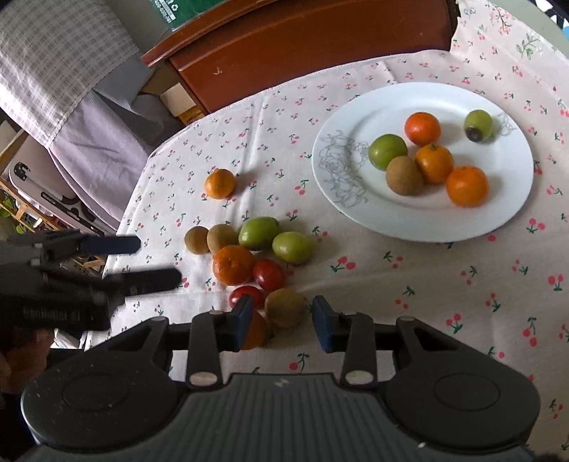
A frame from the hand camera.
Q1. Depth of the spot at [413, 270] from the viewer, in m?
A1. About 0.157 m

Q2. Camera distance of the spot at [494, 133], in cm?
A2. About 16.6 cm

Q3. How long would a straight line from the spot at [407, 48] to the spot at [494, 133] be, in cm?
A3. About 21.9 cm

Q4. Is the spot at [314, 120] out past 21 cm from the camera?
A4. Yes

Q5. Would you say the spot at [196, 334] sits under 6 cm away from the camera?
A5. No

